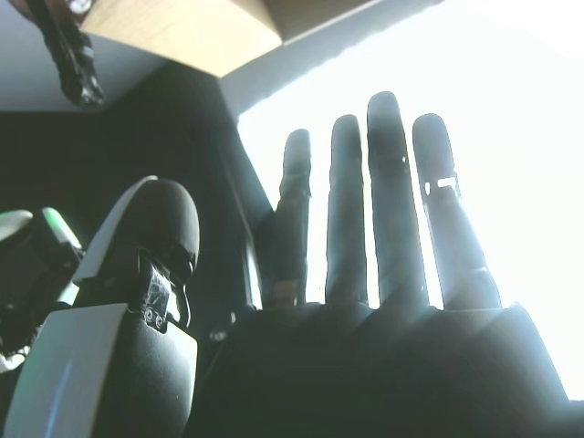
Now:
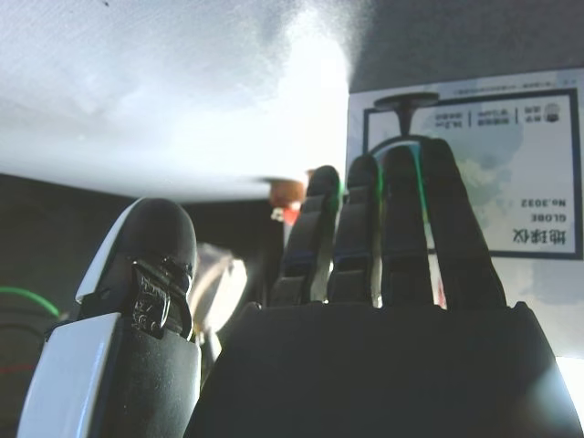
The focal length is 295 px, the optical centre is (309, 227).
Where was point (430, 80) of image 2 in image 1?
out of view
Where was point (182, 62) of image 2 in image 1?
out of view
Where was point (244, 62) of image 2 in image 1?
out of view
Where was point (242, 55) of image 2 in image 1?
out of view
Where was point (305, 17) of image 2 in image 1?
out of view
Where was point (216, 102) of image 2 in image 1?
out of view
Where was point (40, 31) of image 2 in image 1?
out of view
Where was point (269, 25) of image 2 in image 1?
out of view
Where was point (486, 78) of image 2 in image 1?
out of view
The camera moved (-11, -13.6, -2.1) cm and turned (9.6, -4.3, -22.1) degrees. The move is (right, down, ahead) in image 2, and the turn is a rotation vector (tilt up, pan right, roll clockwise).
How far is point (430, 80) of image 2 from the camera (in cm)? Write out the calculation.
Match in image 1: out of view, so can't triangulate
Depth ≈ 15.9 cm
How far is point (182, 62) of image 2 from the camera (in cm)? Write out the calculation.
Match in image 1: out of view, so can't triangulate
Depth ≈ 16.1 cm
